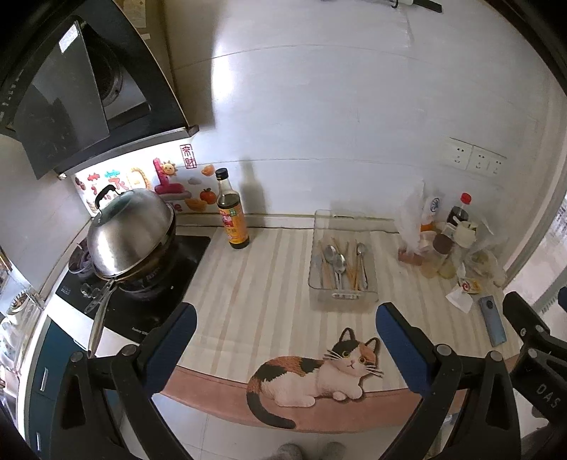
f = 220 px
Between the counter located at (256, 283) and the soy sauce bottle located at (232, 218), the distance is 17.9 centimeters.
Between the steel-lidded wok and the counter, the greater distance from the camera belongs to the counter.
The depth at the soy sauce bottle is 55.2 centimeters.
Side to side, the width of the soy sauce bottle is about 6.2 centimeters.
